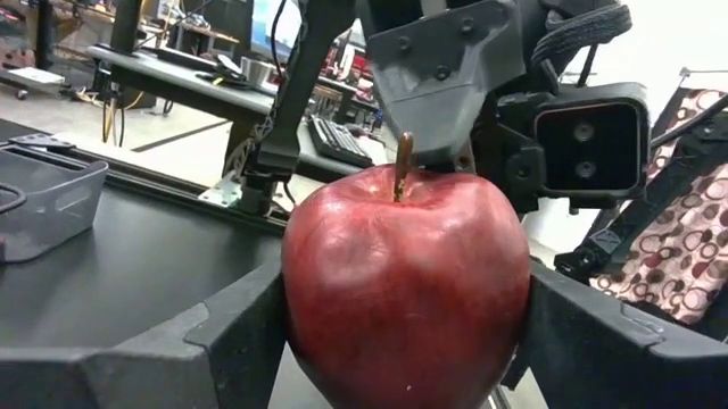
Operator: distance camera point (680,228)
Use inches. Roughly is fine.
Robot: approximately 87 in
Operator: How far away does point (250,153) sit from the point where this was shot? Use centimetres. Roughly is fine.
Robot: approximately 57 cm
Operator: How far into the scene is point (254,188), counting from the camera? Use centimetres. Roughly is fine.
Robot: approximately 62 cm
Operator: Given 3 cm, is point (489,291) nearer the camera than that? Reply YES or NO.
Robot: NO
